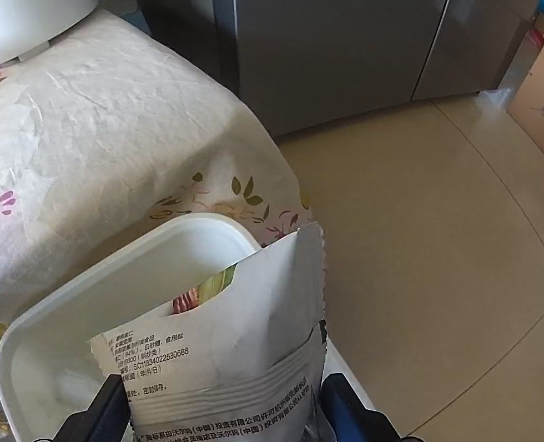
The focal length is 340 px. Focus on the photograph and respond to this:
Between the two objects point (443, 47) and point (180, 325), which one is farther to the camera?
point (443, 47)

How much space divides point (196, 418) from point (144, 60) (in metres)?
0.306

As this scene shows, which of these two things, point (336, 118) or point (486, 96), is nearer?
point (336, 118)

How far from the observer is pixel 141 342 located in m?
0.097

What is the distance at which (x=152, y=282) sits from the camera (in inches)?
10.24

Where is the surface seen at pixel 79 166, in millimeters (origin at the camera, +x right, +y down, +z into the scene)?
(-128, -43, 206)

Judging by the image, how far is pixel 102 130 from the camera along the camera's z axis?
22.5 cm

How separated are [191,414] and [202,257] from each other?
7.60 inches

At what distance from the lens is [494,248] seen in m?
0.559

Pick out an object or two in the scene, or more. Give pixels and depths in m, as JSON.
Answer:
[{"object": "white bin", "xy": [48, 401], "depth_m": 0.205}, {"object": "torn snack bag", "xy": [225, 379], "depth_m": 0.081}, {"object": "tabletop", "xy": [92, 124], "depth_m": 0.230}]

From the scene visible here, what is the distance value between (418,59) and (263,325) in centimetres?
67.4

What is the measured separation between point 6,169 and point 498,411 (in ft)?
2.319

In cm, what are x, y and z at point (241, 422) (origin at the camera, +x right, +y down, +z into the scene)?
(-0.7, 5.3, 7.9)

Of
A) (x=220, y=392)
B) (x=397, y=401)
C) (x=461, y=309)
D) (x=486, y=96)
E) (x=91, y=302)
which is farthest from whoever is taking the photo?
(x=486, y=96)

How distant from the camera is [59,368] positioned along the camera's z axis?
239 mm

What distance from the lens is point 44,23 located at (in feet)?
0.960

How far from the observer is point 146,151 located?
21.2cm

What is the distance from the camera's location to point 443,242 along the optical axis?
552mm
